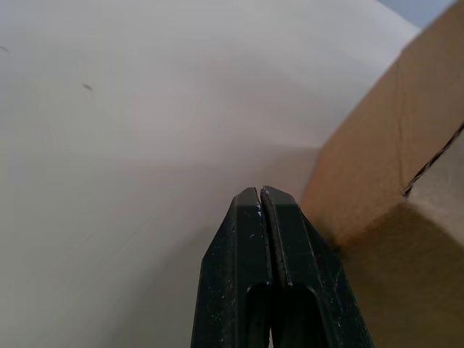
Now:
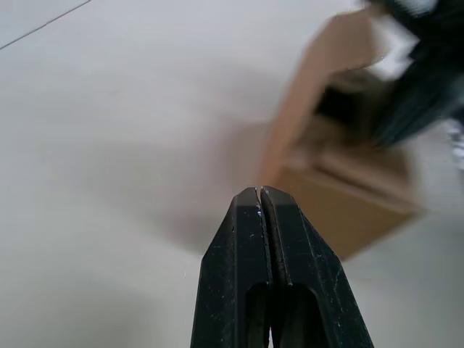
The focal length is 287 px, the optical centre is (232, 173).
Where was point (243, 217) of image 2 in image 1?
on the gripper
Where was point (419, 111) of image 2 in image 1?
out of view
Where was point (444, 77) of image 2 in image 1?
out of view
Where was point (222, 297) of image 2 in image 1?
on the gripper
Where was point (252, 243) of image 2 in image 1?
on the gripper
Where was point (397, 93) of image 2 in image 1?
out of view
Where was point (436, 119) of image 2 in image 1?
out of view
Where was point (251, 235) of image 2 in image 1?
on the gripper
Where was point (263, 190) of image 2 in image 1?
on the gripper
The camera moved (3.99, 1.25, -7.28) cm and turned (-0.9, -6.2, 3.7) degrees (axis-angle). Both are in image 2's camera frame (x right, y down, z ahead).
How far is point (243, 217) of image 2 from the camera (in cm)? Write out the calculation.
In image 1: it moves with the camera, so can't triangulate
Estimated depth ≈ 7.0 cm
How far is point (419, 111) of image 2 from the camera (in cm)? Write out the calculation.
In image 1: out of view, so can't triangulate
Estimated depth ≈ 13.4 cm
